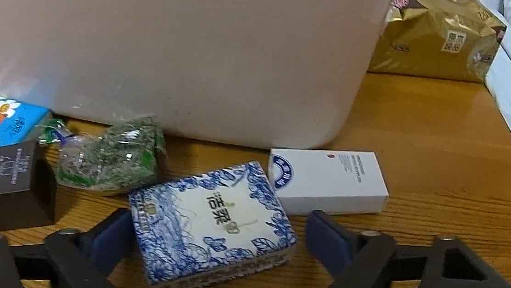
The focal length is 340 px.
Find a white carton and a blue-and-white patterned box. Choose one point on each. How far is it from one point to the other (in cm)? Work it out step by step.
White carton: pixel (328, 181), depth ~ 16.4 cm
Blue-and-white patterned box: pixel (211, 228), depth ~ 13.7 cm
Difference across the image ~ 5.9 cm
Depth difference = 16.4 - 13.7 = 2.7 cm
Distance = sqrt(difference across the image**2 + depth difference**2) = sqrt(5.9**2 + 2.7**2) = 6.5 cm
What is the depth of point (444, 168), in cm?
18.9
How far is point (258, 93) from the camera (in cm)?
15.3
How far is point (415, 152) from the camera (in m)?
0.20
